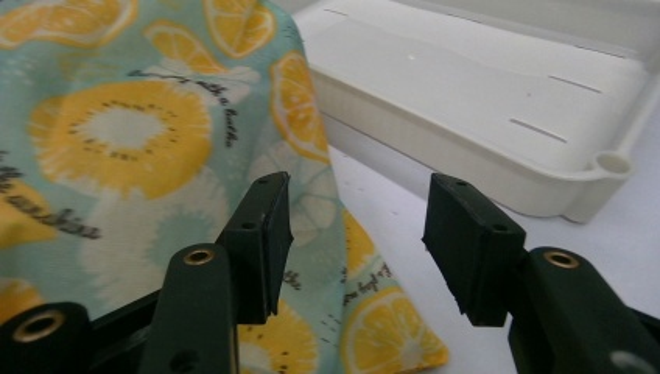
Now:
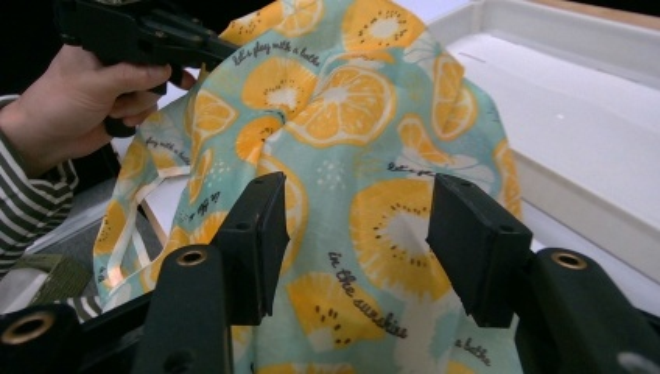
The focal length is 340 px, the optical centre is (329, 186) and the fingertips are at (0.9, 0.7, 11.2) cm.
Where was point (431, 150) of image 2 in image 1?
[210, 64]
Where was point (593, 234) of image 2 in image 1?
[433, 161]
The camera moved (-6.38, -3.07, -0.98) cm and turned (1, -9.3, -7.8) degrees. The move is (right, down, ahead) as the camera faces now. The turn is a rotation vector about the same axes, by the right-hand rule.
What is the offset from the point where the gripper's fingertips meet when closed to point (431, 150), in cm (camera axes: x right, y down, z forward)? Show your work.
Match in image 1: (210, 64)
Lens distortion: small
Corrected for the turn = (210, 64) rotated by (-1, 9.3, 7.8) degrees = (286, 64)
Parallax in x = 286 - 431 = -145 px
Pixels from centre = 286 - 329 = -43 px
Depth = (focal length * move right - pixels from centre * move ahead) / parallax = (340 * (-6.38) - (-43) * (-0.98)) / (-145) = (-2169.2 - 42.14) / (-145) = -2211.34 / (-145) = 15.3 cm
Right of the camera = (x - centre x) * depth / focal length = (431 - 329) * 15.3 / 340 = 4.6 cm
Down from the camera = (y - centre y) * depth / focal length = (150 - 186) * 15.3 / 340 = -1.6 cm
Offset = (right, down, depth) - fingertips = (4.6, -1.6, 15.3) - (0.9, 0.7, 11.2) = (3.7, -2.3, 4.1) cm
Would closing now pinch that exact spot? no
